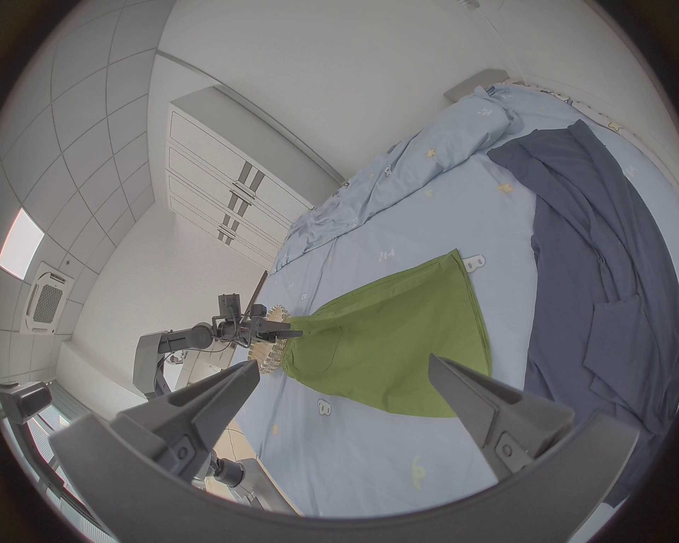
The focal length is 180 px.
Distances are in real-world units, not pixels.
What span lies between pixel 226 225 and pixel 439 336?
2.318 meters

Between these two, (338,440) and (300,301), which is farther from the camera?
(300,301)

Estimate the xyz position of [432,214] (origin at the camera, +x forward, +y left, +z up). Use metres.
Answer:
(0.429, -0.240, 0.150)

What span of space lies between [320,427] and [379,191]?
28.62 inches

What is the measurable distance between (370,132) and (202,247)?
3.463 m

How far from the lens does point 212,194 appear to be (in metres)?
1.522

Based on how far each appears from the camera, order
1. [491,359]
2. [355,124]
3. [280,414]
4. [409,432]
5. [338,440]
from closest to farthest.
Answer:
[491,359] < [409,432] < [338,440] < [280,414] < [355,124]

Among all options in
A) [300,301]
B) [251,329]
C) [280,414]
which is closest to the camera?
[251,329]

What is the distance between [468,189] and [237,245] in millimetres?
2508

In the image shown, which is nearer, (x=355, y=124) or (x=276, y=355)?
(x=276, y=355)

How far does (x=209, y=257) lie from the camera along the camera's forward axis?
3076 millimetres

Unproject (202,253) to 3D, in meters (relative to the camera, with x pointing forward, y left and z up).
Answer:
(3.011, 2.624, 0.362)

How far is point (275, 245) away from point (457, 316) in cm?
204.3

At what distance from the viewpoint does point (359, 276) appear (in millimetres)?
530

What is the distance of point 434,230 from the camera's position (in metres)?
0.397

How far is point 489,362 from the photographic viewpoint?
186mm

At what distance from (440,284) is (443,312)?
0.174 feet

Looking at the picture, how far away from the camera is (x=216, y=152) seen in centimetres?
111.9

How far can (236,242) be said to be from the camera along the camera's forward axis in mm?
2199

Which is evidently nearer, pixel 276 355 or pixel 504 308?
pixel 504 308

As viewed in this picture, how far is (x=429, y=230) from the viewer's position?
0.410 meters

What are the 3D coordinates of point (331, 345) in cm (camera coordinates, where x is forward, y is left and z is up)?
(41.3, 1.9, -17.2)

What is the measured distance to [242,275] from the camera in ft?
11.192
